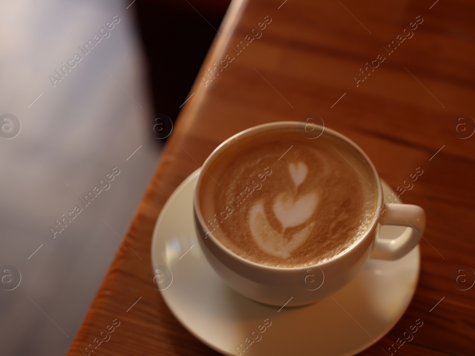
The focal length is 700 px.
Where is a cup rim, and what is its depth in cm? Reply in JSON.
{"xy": [289, 126], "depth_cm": 40.1}
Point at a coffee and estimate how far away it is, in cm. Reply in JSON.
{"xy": [288, 198], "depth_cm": 38.4}
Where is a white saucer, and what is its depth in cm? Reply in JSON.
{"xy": [288, 325], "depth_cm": 36.5}
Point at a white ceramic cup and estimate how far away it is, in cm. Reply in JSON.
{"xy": [321, 272], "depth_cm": 34.3}
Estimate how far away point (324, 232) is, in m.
0.371
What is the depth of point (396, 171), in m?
0.431
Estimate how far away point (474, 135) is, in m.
0.443
